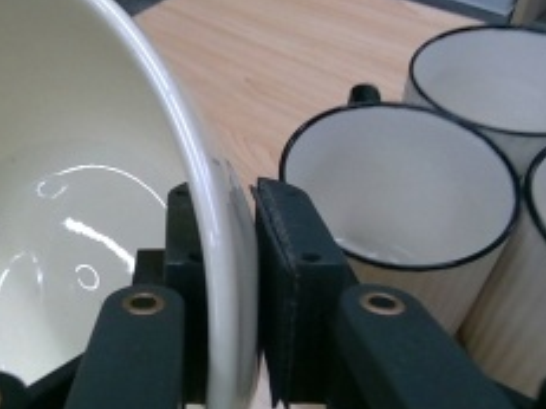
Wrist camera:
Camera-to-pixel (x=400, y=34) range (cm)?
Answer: 45.1 centimeters
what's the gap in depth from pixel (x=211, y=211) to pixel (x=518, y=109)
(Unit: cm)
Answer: 20.4 centimeters
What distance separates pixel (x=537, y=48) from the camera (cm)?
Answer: 27.0 centimeters
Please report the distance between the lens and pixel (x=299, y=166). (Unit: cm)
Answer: 22.1 centimeters
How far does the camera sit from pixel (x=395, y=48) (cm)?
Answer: 43.6 centimeters
